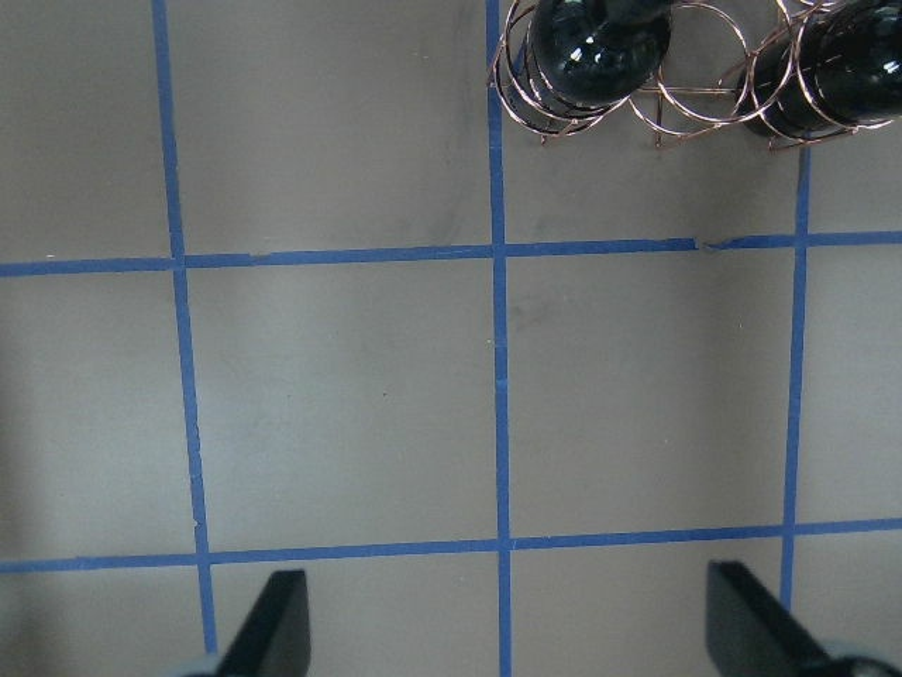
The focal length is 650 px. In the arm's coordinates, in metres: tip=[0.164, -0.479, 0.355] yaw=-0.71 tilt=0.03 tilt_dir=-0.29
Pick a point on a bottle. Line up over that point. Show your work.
Bottle: pixel (596, 48)
Where the gripper would land: (460, 375)
Gap right in the image ≈ 0.064 m
Gap up in the image ≈ 0.185 m
Image right, in the arm's axes = (cos(yaw), sin(yaw)) = (cos(-0.71), sin(-0.71)) = (0.758, -0.652)
Image up, in the arm's axes = (-sin(yaw), cos(yaw)) = (0.652, 0.758)
Move = gap right × image right + gap up × image up = 0.064 × (0.758, -0.652) + 0.185 × (0.652, 0.758) = (0.169, 0.099) m
Target = tip + move = (0.164, -0.479) + (0.169, 0.099) = (0.333, -0.380) m
Length of the move = √(0.169² + 0.099²) = 0.196 m
Lined up before the move (within 0.02 m)? 0.196 ≥ 0.02, so no
